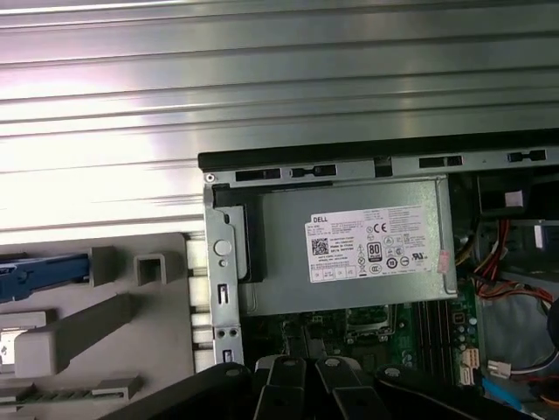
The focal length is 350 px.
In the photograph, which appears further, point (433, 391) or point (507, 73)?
point (507, 73)

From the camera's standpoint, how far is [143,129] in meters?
0.374

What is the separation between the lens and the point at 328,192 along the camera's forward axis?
21.6 cm

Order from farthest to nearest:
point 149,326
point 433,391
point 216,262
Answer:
point 149,326, point 216,262, point 433,391

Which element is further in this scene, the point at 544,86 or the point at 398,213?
the point at 544,86

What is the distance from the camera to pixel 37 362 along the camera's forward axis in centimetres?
22.3

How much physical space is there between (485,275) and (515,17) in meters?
0.292

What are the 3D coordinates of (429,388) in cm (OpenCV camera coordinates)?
(4.3, 5.0, 9.8)

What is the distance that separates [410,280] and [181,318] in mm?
246

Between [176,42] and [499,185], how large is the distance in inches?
13.53

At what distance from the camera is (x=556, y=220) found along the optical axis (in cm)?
26.9

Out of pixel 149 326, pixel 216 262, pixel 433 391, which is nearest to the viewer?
pixel 433 391

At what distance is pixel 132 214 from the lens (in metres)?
0.371

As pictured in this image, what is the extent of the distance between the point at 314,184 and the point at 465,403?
14.3cm

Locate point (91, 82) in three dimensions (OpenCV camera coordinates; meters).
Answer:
(-0.206, -0.144, 0.375)

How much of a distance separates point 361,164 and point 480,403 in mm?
143

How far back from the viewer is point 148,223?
0.371 meters

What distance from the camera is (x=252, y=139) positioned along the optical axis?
0.375 m

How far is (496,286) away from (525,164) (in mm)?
178

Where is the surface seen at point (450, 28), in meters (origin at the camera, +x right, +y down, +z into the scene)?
(0.191, -0.207, 0.381)

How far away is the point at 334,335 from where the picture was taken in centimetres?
35.1

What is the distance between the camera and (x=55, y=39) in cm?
37.6
